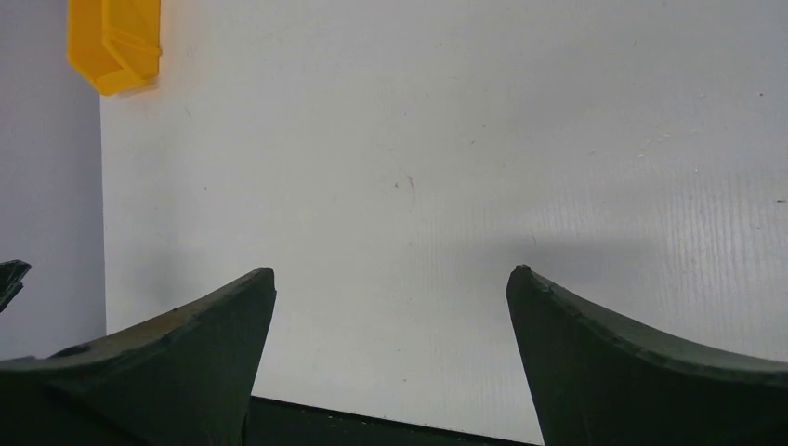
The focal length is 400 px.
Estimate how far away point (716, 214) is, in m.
0.271
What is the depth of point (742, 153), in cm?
26.4
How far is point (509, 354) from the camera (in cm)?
34.1
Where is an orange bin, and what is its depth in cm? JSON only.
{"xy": [113, 51], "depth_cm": 55.3}
